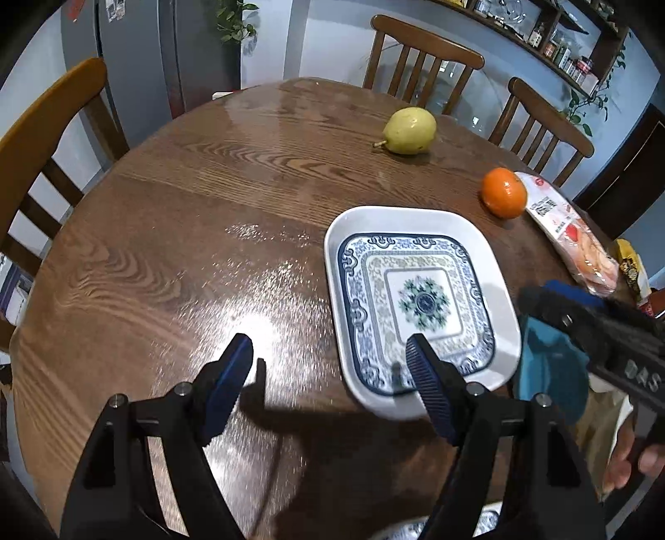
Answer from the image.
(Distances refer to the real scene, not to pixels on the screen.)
(1) How far apart, point to point, are the spot at (420,300) and the spot at (538,263)?
Solution: The distance separating the spot at (420,300) and the spot at (538,263) is roughly 19.3 centimetres.
(2) Which is nearer to the camera, would you say: the spot at (538,263) or the spot at (420,300)?
Solution: Of the spot at (538,263) and the spot at (420,300), nearest the camera position is the spot at (420,300).
(3) how much farther is the spot at (379,359) compared to the spot at (449,394)
Solution: From the viewpoint, the spot at (379,359) is farther than the spot at (449,394) by approximately 7.8 centimetres.
(4) Which would the camera see as farther away: the spot at (331,239) or the spot at (237,193)?
Solution: In terms of distance to the camera, between the spot at (331,239) and the spot at (237,193) the larger belongs to the spot at (237,193).
